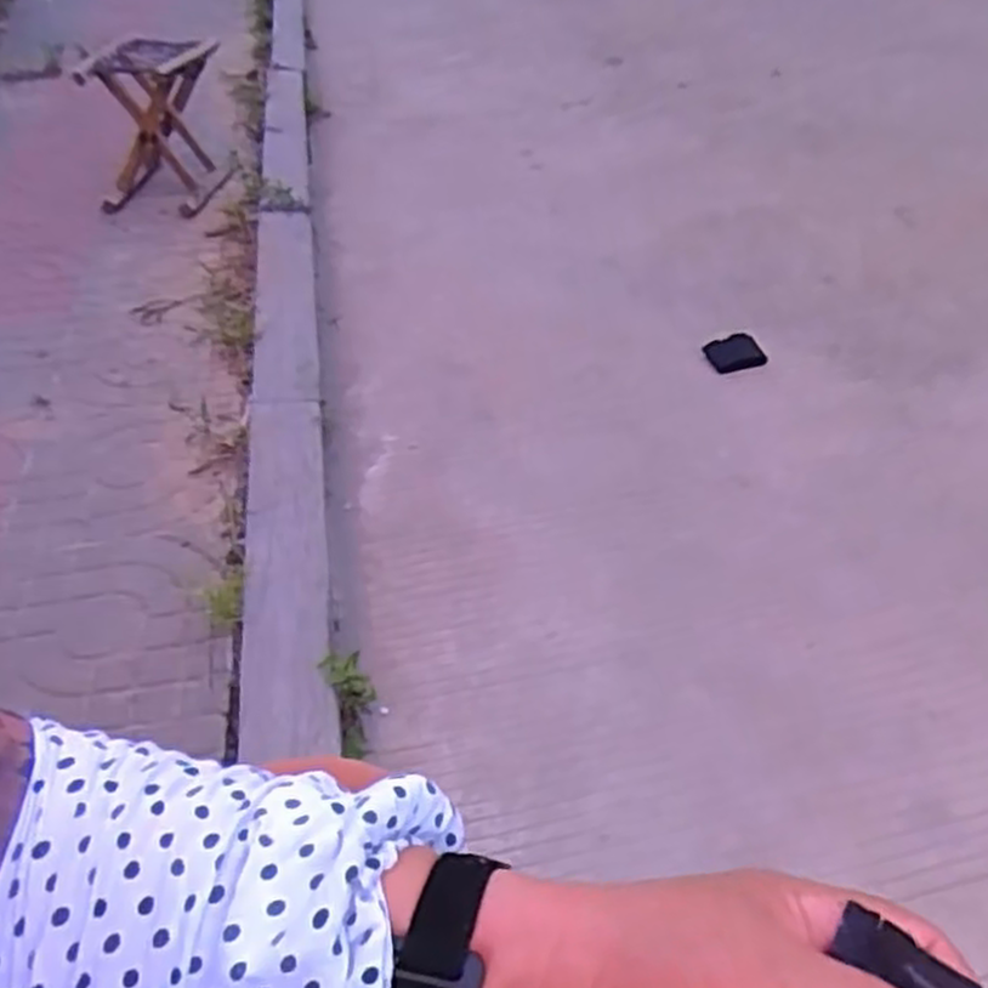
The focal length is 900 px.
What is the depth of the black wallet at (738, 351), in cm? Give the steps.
Opposite edges: (706, 359), (760, 347)
Actual size ~ 10.2 cm
Size in pixels = sqrt((760 - 706)**2 + (359 - 347)**2) = 55 px
Depth = focal length * actual size / size in pixels = 900 * 10.2 / 55 = 166.9 cm
